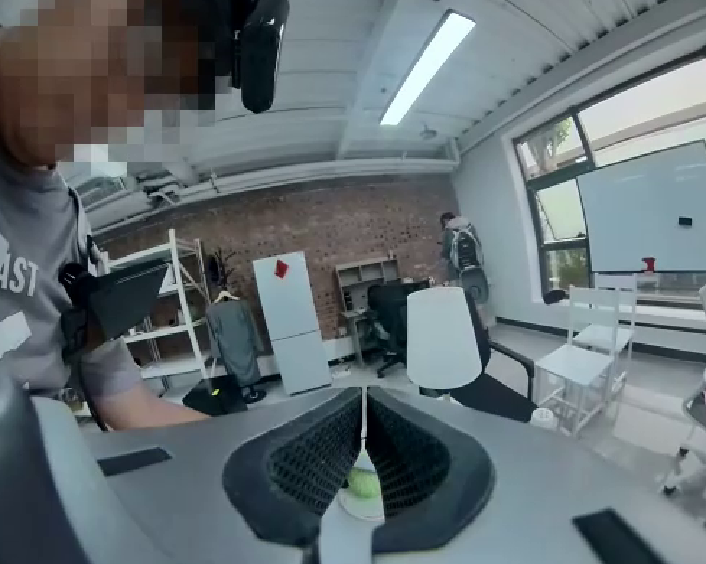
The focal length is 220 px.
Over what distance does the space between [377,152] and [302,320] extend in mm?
2548

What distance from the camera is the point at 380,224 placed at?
2.971m

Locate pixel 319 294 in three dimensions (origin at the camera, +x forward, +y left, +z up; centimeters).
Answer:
(280.1, 42.8, -16.8)

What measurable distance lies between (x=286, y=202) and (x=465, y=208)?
8.716 feet

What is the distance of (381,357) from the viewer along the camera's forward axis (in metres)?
2.730

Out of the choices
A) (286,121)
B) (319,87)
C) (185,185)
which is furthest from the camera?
(185,185)

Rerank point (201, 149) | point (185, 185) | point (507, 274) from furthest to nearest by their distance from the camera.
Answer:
point (507, 274)
point (185, 185)
point (201, 149)

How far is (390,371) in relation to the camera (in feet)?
7.735

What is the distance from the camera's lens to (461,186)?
10.026 feet

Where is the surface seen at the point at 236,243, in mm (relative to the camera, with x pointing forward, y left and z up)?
(2580, 1479, 490)

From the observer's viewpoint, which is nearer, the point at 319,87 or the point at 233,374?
the point at 319,87

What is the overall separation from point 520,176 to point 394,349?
265.0cm

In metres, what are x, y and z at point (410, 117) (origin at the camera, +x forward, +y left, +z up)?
(2.146, -0.655, 1.921)

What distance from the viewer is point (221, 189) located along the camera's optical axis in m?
2.265

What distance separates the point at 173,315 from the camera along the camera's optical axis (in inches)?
92.86

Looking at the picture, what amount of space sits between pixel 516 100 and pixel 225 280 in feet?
12.554

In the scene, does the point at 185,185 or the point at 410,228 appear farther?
the point at 410,228

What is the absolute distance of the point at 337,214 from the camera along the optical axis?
284.9cm

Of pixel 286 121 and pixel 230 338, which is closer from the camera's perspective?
pixel 286 121

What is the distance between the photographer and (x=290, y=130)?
6.850 ft

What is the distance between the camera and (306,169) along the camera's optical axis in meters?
2.348

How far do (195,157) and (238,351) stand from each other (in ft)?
7.403

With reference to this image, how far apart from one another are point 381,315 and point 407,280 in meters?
1.033
